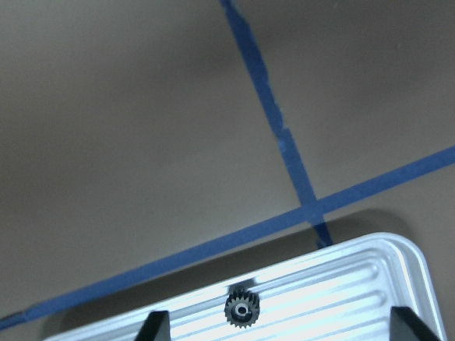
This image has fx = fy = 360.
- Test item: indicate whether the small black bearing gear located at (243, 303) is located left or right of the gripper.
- Left
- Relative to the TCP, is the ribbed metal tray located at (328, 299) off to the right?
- Yes
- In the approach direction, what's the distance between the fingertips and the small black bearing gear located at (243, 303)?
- 5.8cm
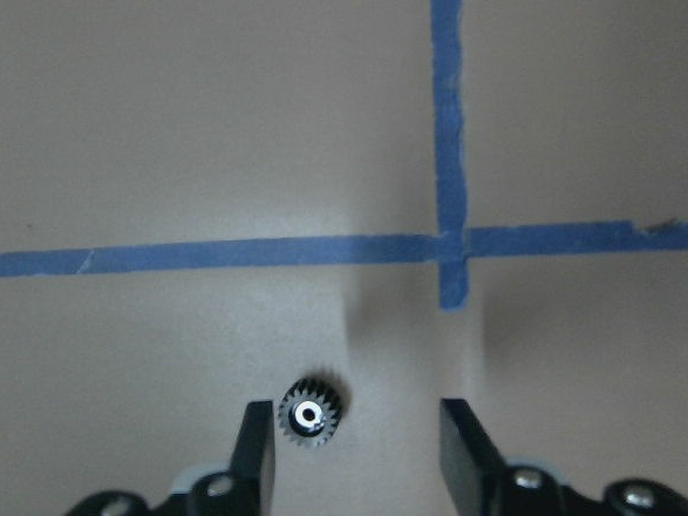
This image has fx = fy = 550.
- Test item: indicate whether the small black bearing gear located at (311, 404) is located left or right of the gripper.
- Left
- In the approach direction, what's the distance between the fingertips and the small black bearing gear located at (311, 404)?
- 3.3cm
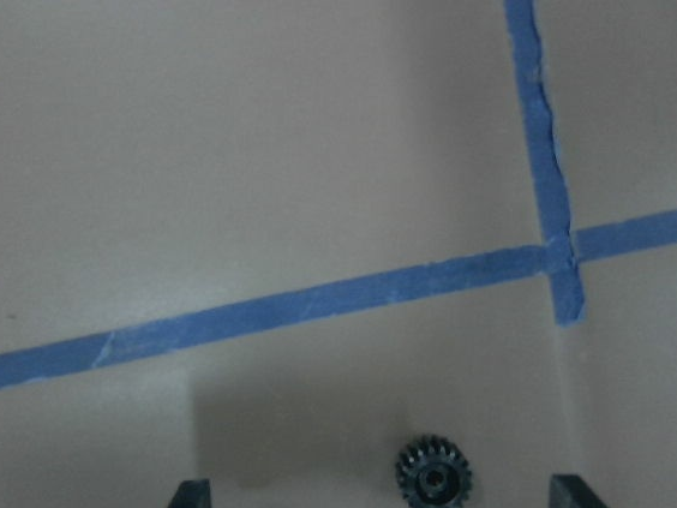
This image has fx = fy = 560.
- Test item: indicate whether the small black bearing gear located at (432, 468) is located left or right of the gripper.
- Right
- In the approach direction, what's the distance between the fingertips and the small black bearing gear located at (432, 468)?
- 0.7cm
